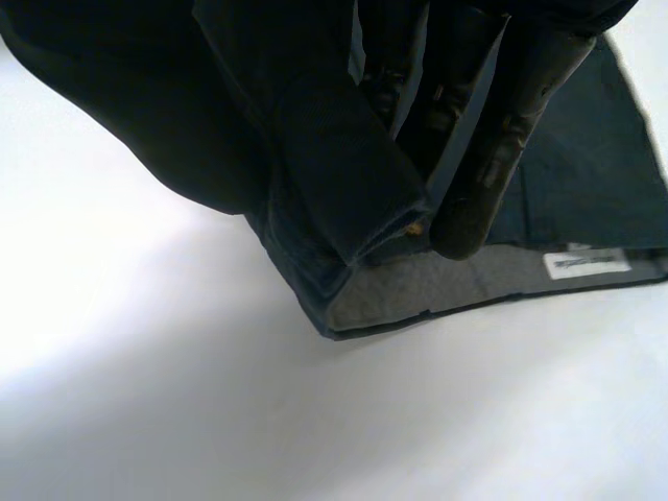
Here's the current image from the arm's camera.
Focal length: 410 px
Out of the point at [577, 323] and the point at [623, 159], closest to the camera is the point at [577, 323].
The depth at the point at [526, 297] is 28.7 centimetres.
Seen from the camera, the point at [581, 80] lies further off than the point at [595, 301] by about 7.2 centimetres.
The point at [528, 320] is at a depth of 28.3 centimetres.
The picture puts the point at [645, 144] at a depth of 35.7 centimetres.
